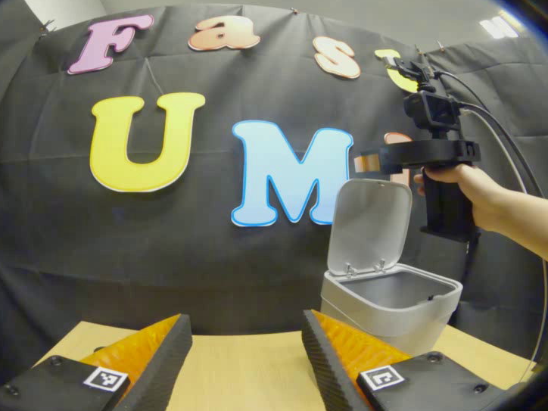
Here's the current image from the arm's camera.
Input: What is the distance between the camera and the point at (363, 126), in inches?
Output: 31.6in.
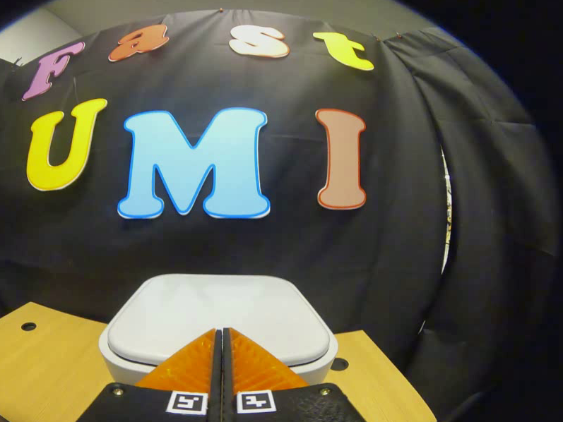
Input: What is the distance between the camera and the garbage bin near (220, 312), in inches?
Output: 6.9in.
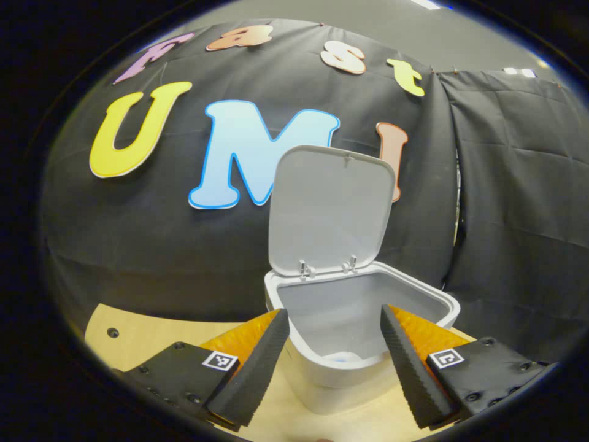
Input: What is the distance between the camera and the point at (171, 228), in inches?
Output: 17.4in.
